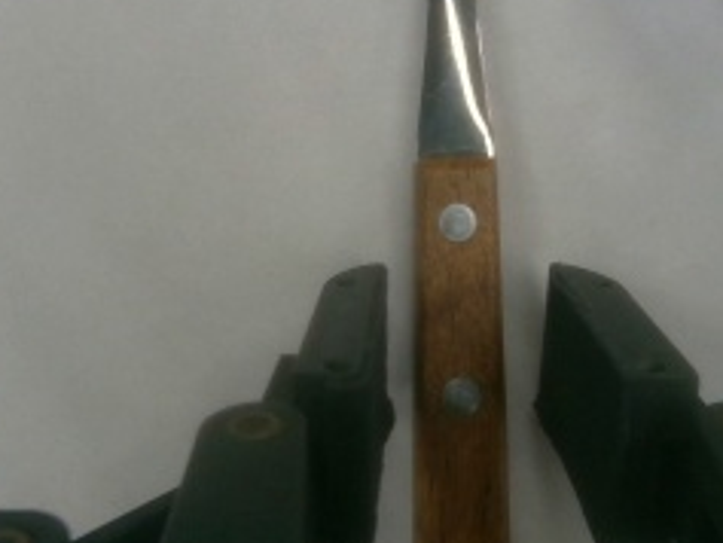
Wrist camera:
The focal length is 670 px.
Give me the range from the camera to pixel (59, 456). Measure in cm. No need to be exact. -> Its depth is about 12 cm.
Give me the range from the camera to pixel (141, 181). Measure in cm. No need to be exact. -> Its depth is about 12 cm.
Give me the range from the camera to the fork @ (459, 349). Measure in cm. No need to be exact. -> Its depth is about 9 cm.
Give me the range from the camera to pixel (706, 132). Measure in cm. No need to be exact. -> Its depth is about 11 cm.
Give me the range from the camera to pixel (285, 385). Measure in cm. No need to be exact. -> Its depth is about 8 cm.
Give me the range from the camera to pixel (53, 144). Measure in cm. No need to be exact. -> Its depth is about 12 cm.
